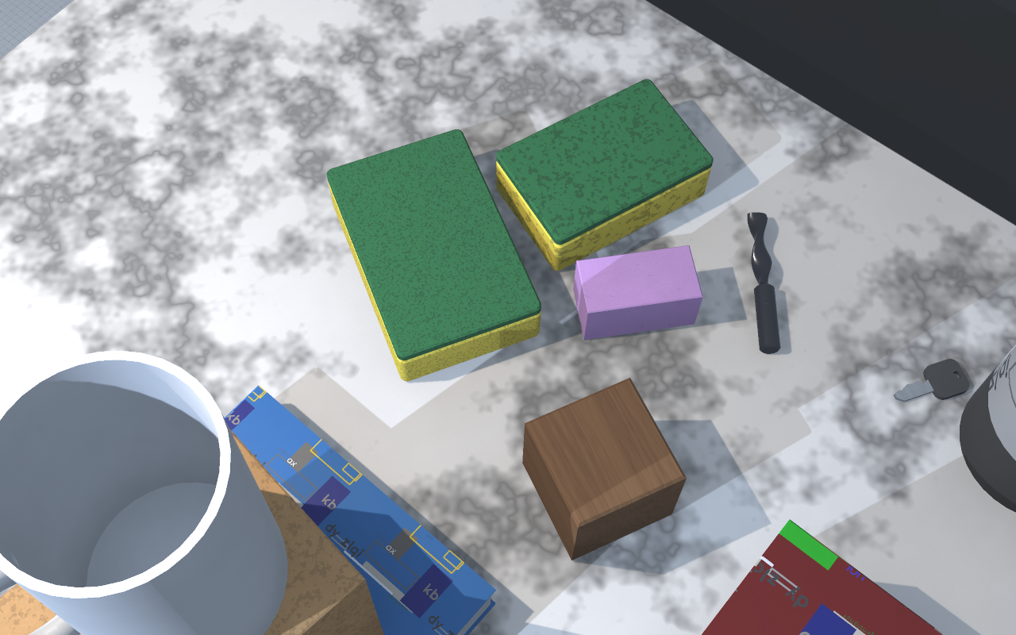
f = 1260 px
Now find how far the sponge near column 434, row 254 is from the block near column 636, row 292. I need it in centimeters. Return JSON.

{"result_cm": 10.0}

What's the sponge near column 434, row 254's width (centimeters)? Return JSON.

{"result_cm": 7.5}

What is the longest measurement of the sponge near column 434, row 254 (centimeters)? Return JSON.

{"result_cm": 11.6}

The block near column 636, row 292 width (centimeters)? Return JSON.

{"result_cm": 3.9}

